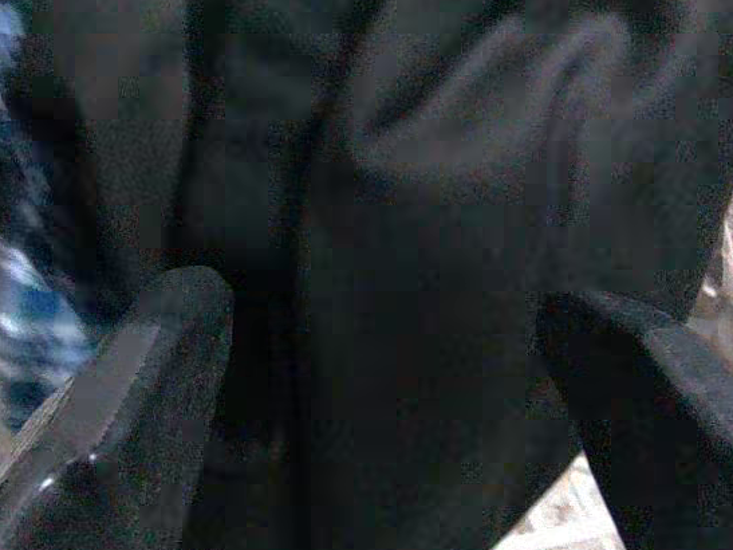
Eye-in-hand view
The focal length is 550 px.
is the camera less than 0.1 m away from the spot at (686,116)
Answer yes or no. no
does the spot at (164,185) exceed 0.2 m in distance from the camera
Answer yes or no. no
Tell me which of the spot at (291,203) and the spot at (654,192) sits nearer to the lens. the spot at (291,203)
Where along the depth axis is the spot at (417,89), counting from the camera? 0.124 m
